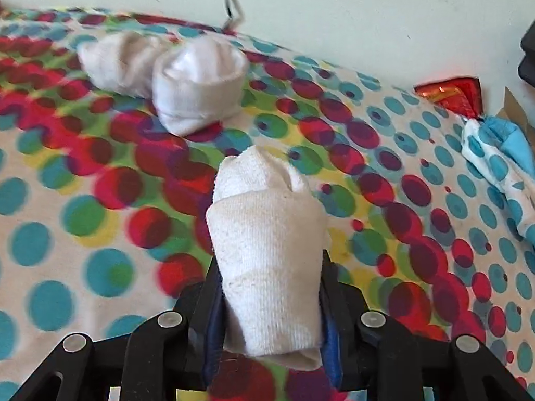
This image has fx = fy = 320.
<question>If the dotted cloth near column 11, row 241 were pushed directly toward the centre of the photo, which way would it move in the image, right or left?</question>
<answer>right</answer>
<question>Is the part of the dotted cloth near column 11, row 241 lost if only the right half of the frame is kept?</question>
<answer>yes</answer>
